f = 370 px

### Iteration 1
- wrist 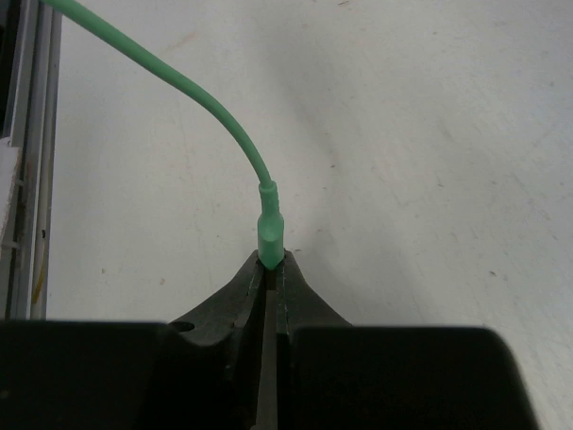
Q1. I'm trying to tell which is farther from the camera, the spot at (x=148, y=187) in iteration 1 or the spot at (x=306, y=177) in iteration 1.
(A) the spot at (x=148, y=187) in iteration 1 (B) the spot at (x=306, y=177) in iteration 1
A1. A


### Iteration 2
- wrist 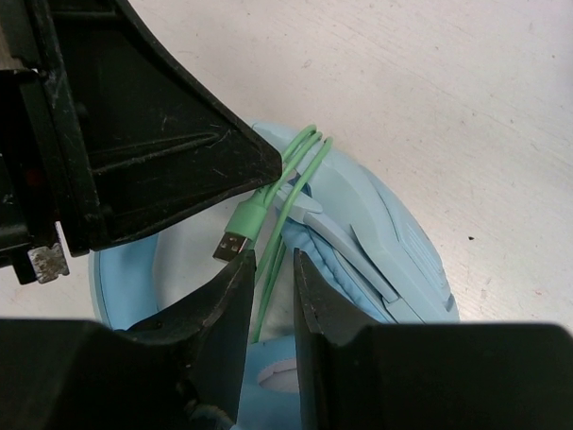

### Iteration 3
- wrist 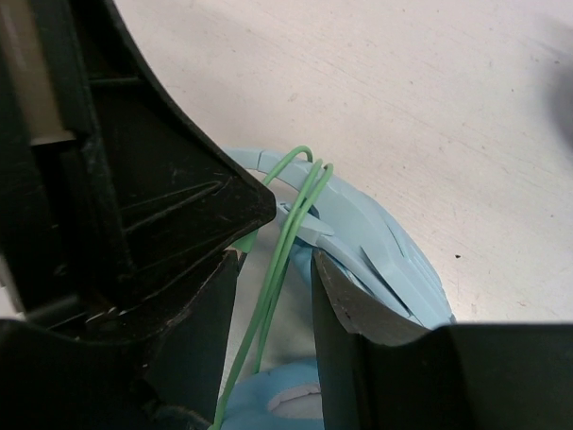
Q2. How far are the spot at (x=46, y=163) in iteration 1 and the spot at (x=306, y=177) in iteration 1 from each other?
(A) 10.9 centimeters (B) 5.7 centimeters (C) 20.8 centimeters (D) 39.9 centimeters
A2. C

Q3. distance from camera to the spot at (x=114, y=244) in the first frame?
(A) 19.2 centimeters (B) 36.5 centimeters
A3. A

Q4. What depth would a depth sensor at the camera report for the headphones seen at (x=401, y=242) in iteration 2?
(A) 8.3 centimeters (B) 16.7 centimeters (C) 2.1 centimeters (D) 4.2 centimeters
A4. B

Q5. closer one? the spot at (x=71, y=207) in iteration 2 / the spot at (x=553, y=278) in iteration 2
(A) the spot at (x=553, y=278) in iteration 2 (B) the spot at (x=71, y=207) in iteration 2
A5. B

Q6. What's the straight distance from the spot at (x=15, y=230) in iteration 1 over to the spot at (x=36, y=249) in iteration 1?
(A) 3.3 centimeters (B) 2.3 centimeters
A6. B

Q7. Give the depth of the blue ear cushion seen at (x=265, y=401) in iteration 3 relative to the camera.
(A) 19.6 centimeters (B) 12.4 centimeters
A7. A

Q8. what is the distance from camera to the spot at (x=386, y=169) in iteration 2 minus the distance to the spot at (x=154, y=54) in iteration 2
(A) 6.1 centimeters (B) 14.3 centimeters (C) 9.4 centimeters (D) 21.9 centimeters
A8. B

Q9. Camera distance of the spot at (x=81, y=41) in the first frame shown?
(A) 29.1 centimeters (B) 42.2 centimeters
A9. A

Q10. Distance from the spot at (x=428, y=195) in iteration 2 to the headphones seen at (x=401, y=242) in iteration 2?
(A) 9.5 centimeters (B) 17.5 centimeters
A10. A

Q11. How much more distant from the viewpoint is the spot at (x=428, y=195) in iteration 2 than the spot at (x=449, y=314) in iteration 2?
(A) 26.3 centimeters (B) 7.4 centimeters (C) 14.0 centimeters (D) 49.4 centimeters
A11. B

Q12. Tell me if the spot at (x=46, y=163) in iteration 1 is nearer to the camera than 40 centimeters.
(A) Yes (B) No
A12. A

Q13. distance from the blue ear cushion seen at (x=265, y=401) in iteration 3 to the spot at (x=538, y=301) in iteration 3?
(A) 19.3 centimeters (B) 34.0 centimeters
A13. A

